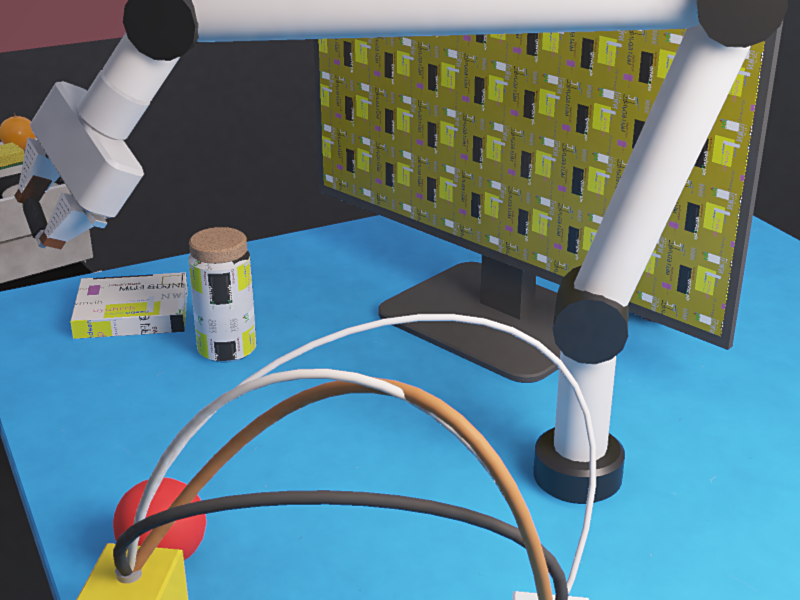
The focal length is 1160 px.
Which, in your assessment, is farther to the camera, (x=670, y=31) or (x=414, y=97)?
(x=414, y=97)

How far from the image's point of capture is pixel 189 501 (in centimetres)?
77.7

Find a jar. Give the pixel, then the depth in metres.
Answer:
(222,294), 1.136 metres

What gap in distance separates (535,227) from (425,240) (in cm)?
29.1

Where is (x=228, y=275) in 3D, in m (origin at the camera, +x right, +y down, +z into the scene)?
(-0.167, -0.024, 1.129)

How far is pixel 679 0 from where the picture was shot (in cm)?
78.6

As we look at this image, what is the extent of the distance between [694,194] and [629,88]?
0.110m

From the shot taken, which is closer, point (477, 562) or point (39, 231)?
point (477, 562)

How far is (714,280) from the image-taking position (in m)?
1.037

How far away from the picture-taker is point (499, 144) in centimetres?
115.6

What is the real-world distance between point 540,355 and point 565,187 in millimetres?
174

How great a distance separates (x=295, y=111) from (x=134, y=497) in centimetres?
382.8

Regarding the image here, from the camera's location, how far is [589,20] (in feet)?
2.659

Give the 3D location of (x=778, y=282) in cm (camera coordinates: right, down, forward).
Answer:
(43.5, -2.0, 133.3)

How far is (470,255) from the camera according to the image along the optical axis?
1396mm

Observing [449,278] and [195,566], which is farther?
[449,278]

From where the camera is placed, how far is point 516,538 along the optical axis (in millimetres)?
713

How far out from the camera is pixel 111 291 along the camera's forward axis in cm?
127.0

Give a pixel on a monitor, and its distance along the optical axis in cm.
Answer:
[535,175], 113.8 cm
